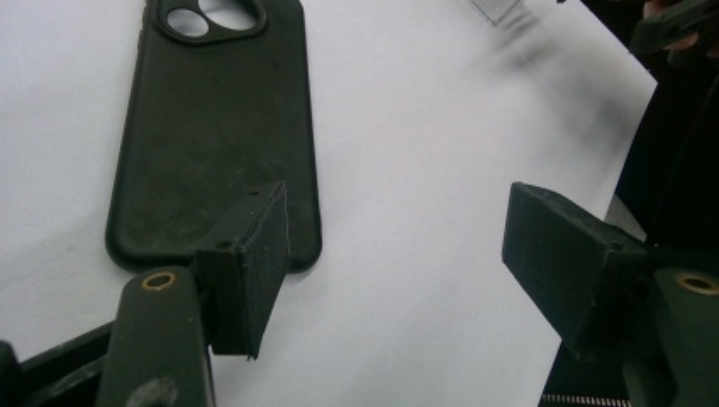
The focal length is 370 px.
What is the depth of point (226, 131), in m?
0.156
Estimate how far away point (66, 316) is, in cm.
11.5
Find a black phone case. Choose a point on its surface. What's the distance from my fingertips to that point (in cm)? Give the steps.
Where the fingertips would meet: at (392, 210), depth ≈ 11.2 cm
Black phone case: at (217, 134), depth ≈ 15.4 cm
Forward = object depth - fingertip depth = 15.4 - 11.2 = 4.2 cm
Right of the fingertips ≈ -6.9 cm
Down from the fingertips ≈ -3.1 cm
Distance = √(forward² + right² + down²) = √(4.2² + (-6.9)² + (-3.1)²) = 8.7 cm
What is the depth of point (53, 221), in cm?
12.4
